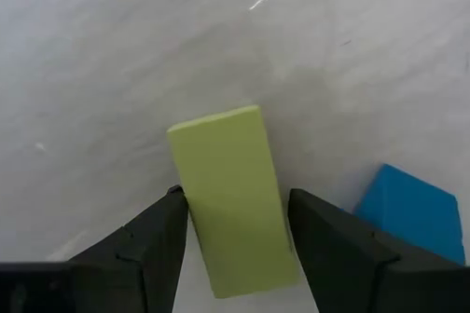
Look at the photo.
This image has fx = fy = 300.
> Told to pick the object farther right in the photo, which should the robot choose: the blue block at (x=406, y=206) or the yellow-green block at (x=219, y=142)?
the blue block
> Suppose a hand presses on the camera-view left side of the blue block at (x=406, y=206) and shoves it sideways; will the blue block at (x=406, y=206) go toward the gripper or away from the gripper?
away from the gripper
